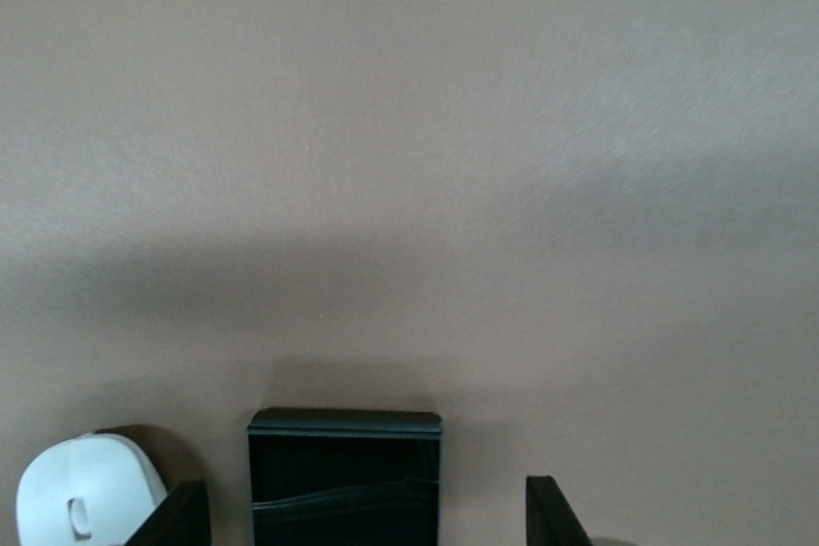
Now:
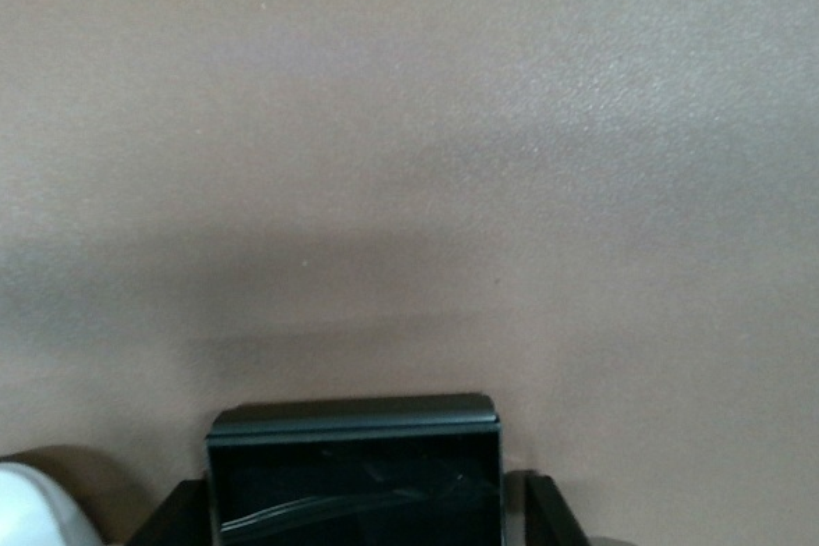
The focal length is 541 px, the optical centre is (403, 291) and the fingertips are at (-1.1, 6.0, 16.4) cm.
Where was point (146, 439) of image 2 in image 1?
[204, 425]
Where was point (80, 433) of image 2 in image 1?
[159, 417]
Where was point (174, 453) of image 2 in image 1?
[222, 437]
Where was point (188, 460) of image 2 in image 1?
[232, 442]
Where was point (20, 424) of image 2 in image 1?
[118, 406]
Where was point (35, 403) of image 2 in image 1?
[130, 391]
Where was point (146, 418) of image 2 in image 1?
[205, 410]
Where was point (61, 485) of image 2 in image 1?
[146, 453]
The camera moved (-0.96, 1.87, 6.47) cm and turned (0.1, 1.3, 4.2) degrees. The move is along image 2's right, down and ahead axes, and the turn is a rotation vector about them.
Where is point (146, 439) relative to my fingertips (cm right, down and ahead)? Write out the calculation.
Match in image 1: (204, 425)
Lens distortion: small
Without the rotation = (204, 425) rotated by (-0.1, -1.3, -4.2) degrees = (200, 442)
Disparity in x = 200 − 146 = 54 px
Pixels from centre = 200 − 403 = -203 px
Depth = (focal length × move right − pixels from centre × move ahead) / disparity = (541 × (-0.96) − (-203) × 6.47) / 54 = (-519.36 − (-1313.41)) / 54 = 794.05 / 54 = 14.7 cm
Right of the camera = (x − centre x) × depth / focal length = (146 − 403) × 14.7 / 541 = -7.0 cm
Down from the camera = (y − centre y) × depth / focal length = (439 − 291) × 14.7 / 541 = 4.0 cm
From the fingertips = (right, down, depth) − fingertips = (-7.0, 4.0, 14.7) − (-1.1, 6.0, 16.4) = (-5.9, -2.0, -1.7) cm
If I closed now, would that point be between the fingertips? no
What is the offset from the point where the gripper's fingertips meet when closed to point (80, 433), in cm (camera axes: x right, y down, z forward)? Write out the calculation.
Match in image 1: (159, 417)
Lens distortion: small
Without the rotation = (159, 417) rotated by (-0.1, -1.3, -4.2) degrees = (154, 437)
Disparity in x = 154 − 80 = 74 px
Pixels from centre = 154 − 403 = -249 px
Depth = (focal length × move right − pixels from centre × move ahead) / disparity = (541 × (-0.96) − (-249) × 6.47) / 74 = (-519.36 − (-1611.03)) / 74 = 1091.67 / 74 = 14.8 cm
Right of the camera = (x − centre x) × depth / focal length = (80 − 403) × 14.8 / 541 = -8.8 cm
Down from the camera = (y − centre y) × depth / focal length = (433 − 291) × 14.8 / 541 = 3.9 cm
From the fingertips = (right, down, depth) − fingertips = (-8.8, 3.9, 14.8) − (-1.1, 6.0, 16.4) = (-7.7, -2.1, -1.6) cm
If I closed now, would that point be between the fingertips? no
